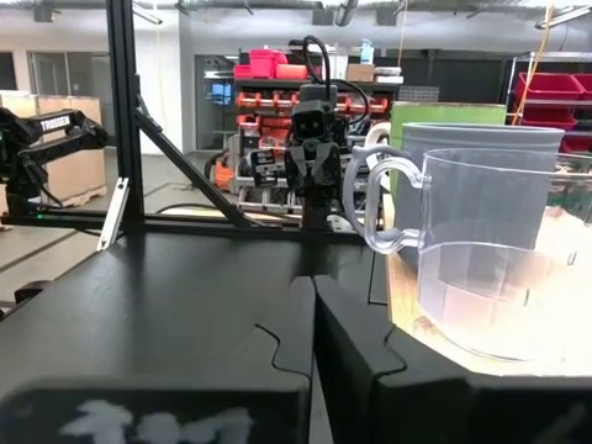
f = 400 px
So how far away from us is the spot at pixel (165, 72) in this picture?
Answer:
459.6 cm
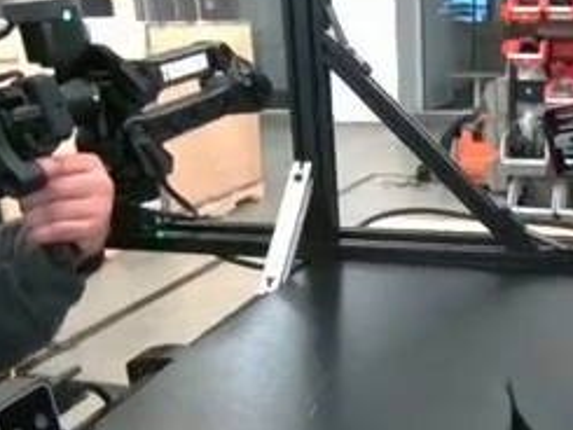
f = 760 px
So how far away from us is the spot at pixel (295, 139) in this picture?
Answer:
78.7 cm
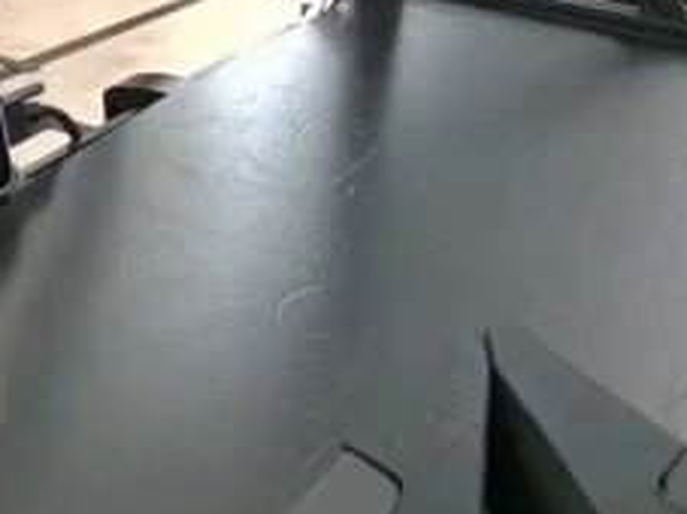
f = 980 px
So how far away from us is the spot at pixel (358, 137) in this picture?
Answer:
50.1 cm
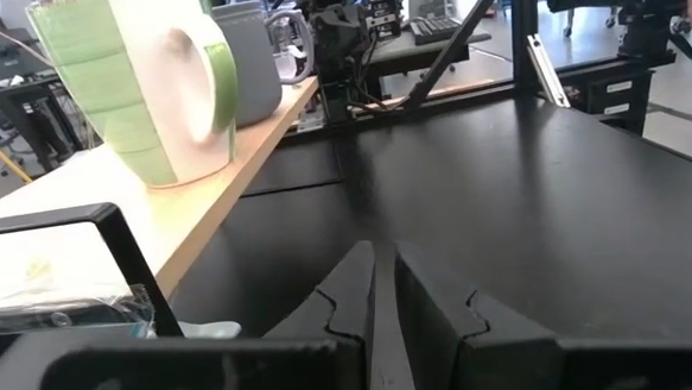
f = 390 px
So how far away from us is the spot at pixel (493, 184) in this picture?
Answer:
43.7 cm
